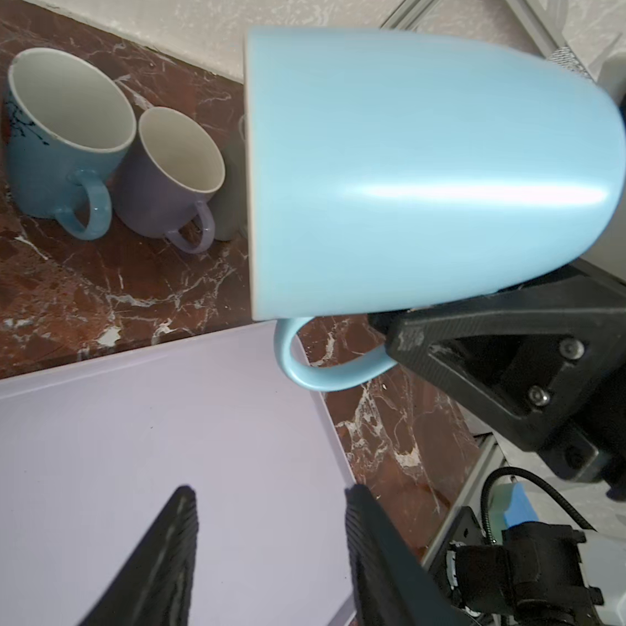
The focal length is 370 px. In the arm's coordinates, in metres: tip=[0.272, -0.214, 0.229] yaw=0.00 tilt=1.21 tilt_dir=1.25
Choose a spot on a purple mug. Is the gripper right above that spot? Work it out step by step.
Purple mug: pixel (172, 182)
Where the gripper would land: (46, 554)
Offset right in the picture ≈ 0.000 m
Offset up in the picture ≈ 0.241 m
Picture right, in the arm's axes = (cos(yaw), sin(yaw)) = (cos(0.00), sin(0.00)) = (1.000, 0.000)
Picture up, in the arm's axes = (-sin(yaw), cos(yaw)) = (0.000, 1.000)
Move = offset right × picture right + offset up × picture up = 0.000 × (1.000, 0.000) + 0.241 × (0.000, 1.000) = (0.000, 0.241) m
Target = tip + move = (0.272, -0.214) + (0.000, 0.241) = (0.272, 0.027) m
Length of the move = √(0.000² + 0.241²) = 0.241 m
Lined up (within 0.02 m)? 0.241 ≥ 0.02, so no
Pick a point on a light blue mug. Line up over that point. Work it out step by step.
Light blue mug: pixel (437, 157)
Where the gripper would land: (46, 554)
Offset right in the picture ≈ 0.001 m
Offset up in the picture ≈ 0.064 m
Picture right, in the arm's axes = (cos(yaw), sin(yaw)) = (cos(0.00), sin(0.00)) = (1.000, 0.000)
Picture up, in the arm's axes = (-sin(yaw), cos(yaw)) = (0.000, 1.000)
Move = offset right × picture right + offset up × picture up = 0.001 × (1.000, 0.000) + 0.064 × (0.000, 1.000) = (0.001, 0.064) m
Target = tip + move = (0.272, -0.214) + (0.001, 0.064) = (0.273, -0.150) m
Length of the move = √(0.001² + 0.064²) = 0.064 m
Lined up to begin with (within 0.02 m)? 0.064 ≥ 0.02, so no
